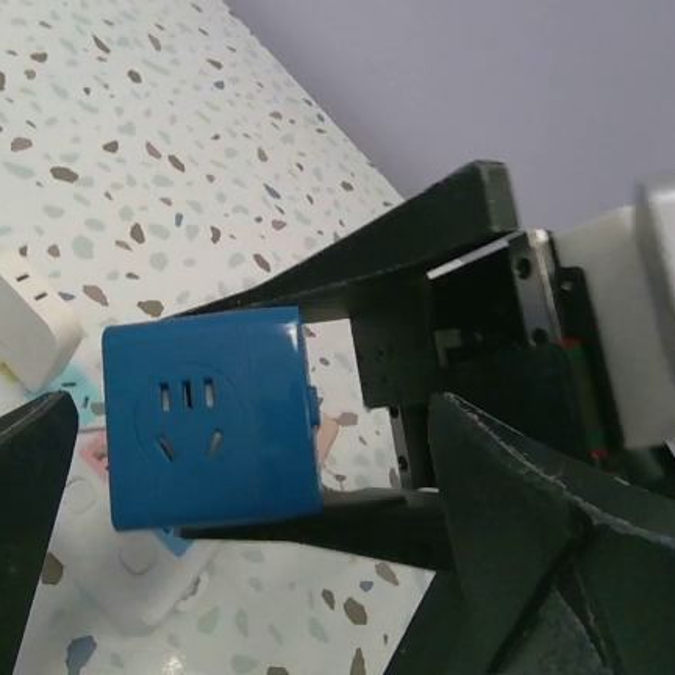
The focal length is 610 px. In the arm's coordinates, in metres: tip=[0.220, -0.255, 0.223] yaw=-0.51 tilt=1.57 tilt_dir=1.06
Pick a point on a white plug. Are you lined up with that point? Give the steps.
White plug: at (8, 303)
Where the gripper would land if it went straight down: (196, 457)
Offset right in the image ≈ -0.059 m
Offset up in the image ≈ 0.111 m
Image right, in the arm's axes = (cos(yaw), sin(yaw)) = (cos(-0.51), sin(-0.51)) = (0.873, -0.488)
Image up, in the arm's axes = (-sin(yaw), cos(yaw)) = (0.488, 0.873)
Move = offset right × image right + offset up × image up = -0.059 × (0.873, -0.488) + 0.111 × (0.488, 0.873) = (0.003, 0.126) m
Goal = tip + move = (0.220, -0.255) + (0.003, 0.126) = (0.223, -0.129) m
Distance to move = √(0.003² + 0.126²) = 0.126 m
Lined up (within 0.02 m)? 0.126 ≥ 0.02, so no
